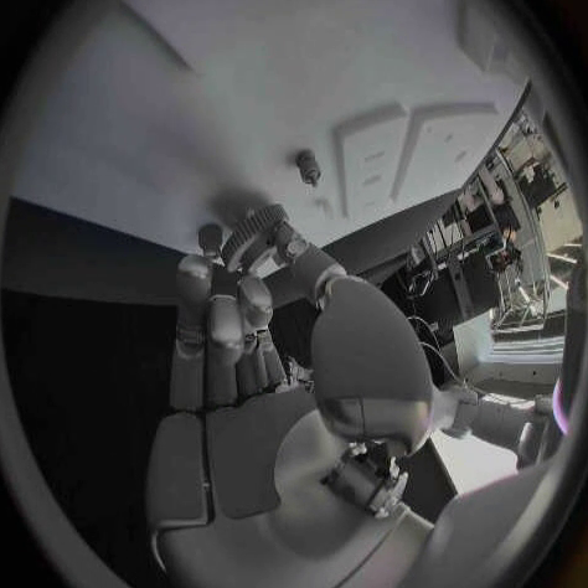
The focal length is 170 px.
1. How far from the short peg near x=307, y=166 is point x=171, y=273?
Looks like 18.3 cm.
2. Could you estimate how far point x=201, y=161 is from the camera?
The depth is 7.8 cm.
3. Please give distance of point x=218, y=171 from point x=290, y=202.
Close to 7.0 cm.
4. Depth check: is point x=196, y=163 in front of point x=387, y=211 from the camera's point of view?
yes
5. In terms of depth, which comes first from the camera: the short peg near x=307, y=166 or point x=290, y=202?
The short peg near x=307, y=166, by the look of it.
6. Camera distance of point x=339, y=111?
Maybe 7.4 cm.
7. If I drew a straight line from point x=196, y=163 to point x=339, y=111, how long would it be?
8.7 cm
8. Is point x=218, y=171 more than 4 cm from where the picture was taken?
yes
